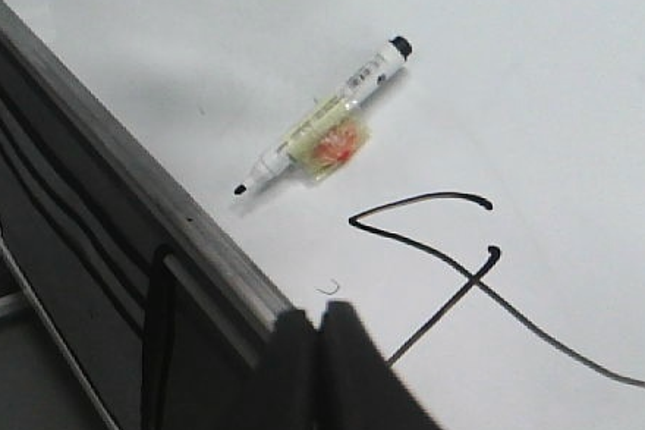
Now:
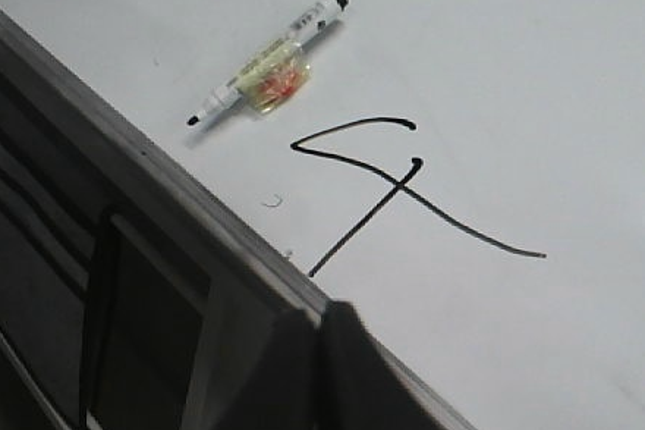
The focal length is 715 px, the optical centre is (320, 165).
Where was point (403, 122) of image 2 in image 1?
[478, 200]
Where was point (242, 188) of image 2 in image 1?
[295, 268]
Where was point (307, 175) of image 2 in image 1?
[367, 258]
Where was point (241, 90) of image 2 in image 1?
[292, 156]
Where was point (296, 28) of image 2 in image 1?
[353, 85]
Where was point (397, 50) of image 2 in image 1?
[471, 109]
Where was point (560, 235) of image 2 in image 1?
out of view
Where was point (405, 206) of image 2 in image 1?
[481, 306]
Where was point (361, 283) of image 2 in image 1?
[430, 399]
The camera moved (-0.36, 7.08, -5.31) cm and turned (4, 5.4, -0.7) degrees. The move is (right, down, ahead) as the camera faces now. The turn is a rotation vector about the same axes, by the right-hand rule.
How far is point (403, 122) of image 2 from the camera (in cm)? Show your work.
Same point in image 1: (478, 200)
Lens distortion: small
Without the rotation = (478, 200) rotated by (-4, -5.4, 0.7) degrees = (409, 251)
Parallax in y = 251 - 122 = 129 px
Pixels from centre = 251 - 165 = 86 px
Depth = (focal length * move down - pixels from centre * move ahead) / parallax = (715 * 7.08 - 86 * (-5.31)) / 129 = (5062.2 - (-456.66)) / 129 = 5518.86 / 129 = 42.8 cm
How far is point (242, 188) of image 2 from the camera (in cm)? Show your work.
Same point in image 1: (295, 268)
Lens distortion: small
Without the rotation = (295, 268) rotated by (-4, -5.4, 0.7) degrees = (225, 320)
Parallax in y = 320 - 188 = 132 px
Pixels from centre = 320 - 165 = 155 px
Depth = (focal length * move down - pixels from centre * move ahead) / parallax = (715 * 7.08 - 155 * (-5.31)) / 132 = (5062.2 - (-823.05)) / 132 = 5885.25 / 132 = 44.6 cm
